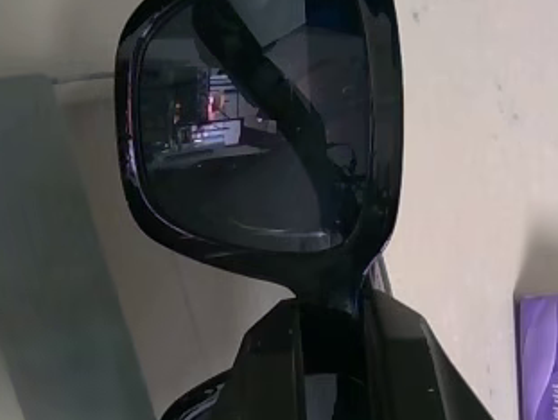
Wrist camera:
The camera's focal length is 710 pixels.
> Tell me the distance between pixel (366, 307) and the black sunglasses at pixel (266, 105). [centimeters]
4.1
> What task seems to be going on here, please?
Picking up or placing eyewear
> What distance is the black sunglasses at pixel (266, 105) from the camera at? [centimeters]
13.2
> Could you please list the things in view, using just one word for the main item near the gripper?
Sunglasses
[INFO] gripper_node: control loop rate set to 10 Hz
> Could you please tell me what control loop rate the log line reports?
The log line reports a control loop rate of 10 Hz.
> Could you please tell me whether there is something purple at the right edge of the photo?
Yes, there is.
